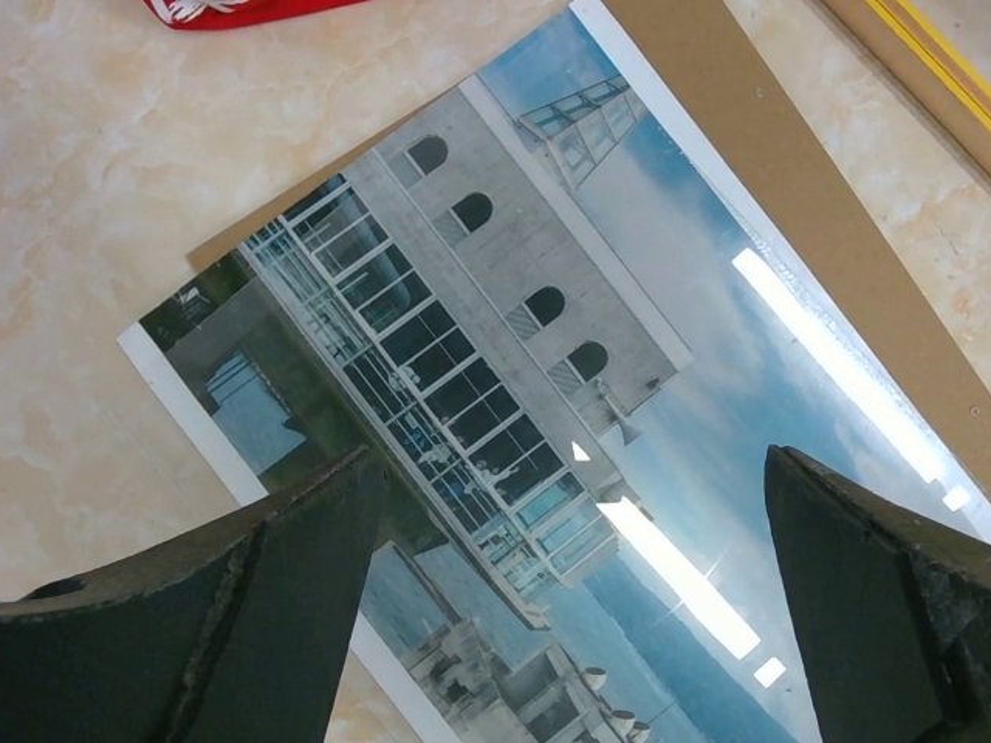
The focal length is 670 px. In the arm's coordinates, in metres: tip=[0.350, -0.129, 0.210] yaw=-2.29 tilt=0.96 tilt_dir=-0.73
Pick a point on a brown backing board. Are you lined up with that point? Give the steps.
Brown backing board: at (685, 31)
Going straight down, the gripper lands at: (566, 445)
Gap right in the picture ~ 0.063 m
Gap up in the picture ~ 0.217 m
Picture right, in the arm's axes = (cos(yaw), sin(yaw)) = (cos(-2.29), sin(-2.29)) = (-0.659, -0.752)
Picture up, in the arm's axes = (-sin(yaw), cos(yaw)) = (0.752, -0.659)
Move = gap right * picture right + gap up * picture up = 0.063 * (-0.659, -0.752) + 0.217 * (0.752, -0.659) = (0.122, -0.190) m
Target = tip + move = (0.350, -0.129) + (0.122, -0.190) = (0.472, -0.319) m
Length of the move = sqrt(0.122**2 + (-0.190)**2) = 0.226 m
Lined up (within 0.02 m)? 0.226 >= 0.02, so no
